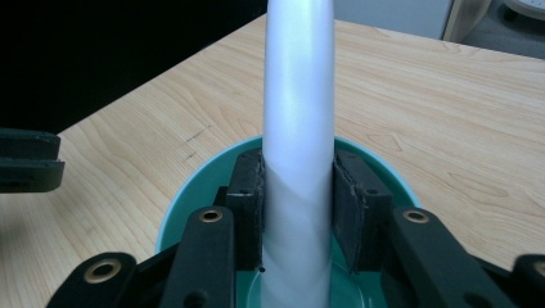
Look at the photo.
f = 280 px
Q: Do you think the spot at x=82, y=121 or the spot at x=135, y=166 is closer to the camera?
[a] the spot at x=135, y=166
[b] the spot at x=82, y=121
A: [a]
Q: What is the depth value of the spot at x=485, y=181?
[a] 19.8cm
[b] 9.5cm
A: [a]
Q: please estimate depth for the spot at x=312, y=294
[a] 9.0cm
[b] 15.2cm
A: [a]
